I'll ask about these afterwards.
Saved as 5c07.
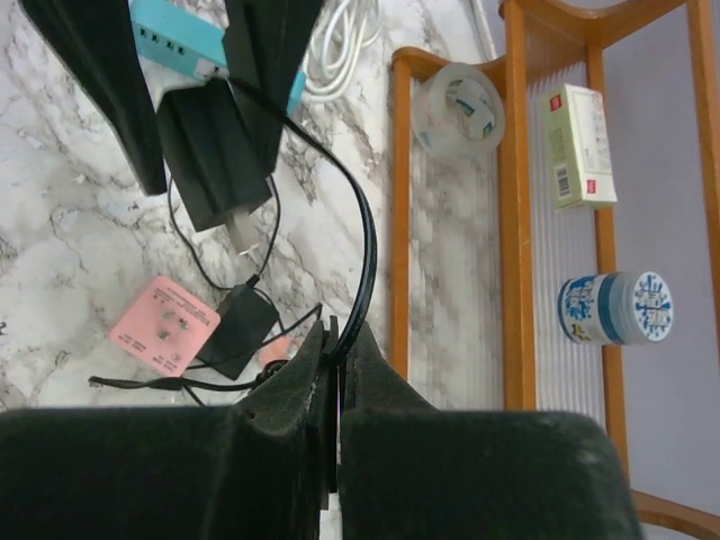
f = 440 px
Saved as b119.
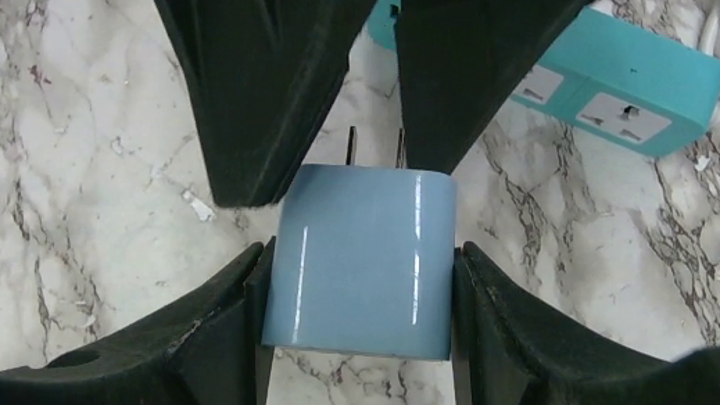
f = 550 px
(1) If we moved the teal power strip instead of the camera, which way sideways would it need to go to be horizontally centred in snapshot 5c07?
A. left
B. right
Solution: B
